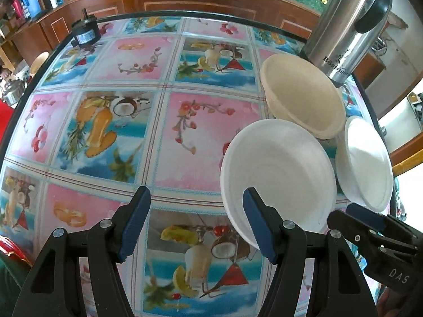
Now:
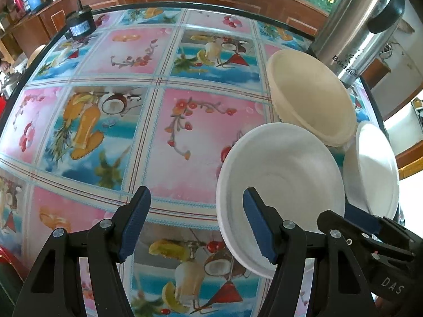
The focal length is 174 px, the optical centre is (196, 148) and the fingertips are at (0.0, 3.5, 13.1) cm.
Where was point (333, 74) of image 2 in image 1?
[323, 75]
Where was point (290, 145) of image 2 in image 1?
[283, 139]
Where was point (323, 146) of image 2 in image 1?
[314, 140]
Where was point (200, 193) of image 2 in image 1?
[206, 183]
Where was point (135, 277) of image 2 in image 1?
[148, 263]
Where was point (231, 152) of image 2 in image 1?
[230, 147]
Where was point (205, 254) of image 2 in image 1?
[212, 238]
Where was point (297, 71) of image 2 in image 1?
[289, 73]
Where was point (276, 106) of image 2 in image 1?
[270, 105]
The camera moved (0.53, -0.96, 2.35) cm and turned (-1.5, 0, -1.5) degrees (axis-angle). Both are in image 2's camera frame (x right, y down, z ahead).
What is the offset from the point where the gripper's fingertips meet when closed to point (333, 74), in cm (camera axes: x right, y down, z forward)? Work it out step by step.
In image 1: (323, 75)
Lens distortion: too large to triangulate
Estimated depth: about 17.8 cm
Right of the camera: about 20.1 cm
Down from the camera: about -10.9 cm
From the fingertips = (right, down, depth) - fingertips = (20.1, -10.9, 17.8) - (0.0, 3.5, 13.1) = (20.1, -14.4, 4.7) cm
If I closed now, would that point be between the fingertips? no
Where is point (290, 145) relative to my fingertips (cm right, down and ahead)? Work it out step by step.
In image 1: (283, 139)
Lens distortion: too large to triangulate
Estimated depth: about 14.5 cm
Right of the camera: about 8.7 cm
Down from the camera: about -0.3 cm
From the fingertips = (right, down, depth) - fingertips = (8.7, -0.3, 14.5) - (0.0, 3.5, 13.1) = (8.7, -3.8, 1.4) cm
If I closed now, would that point be between the fingertips? no
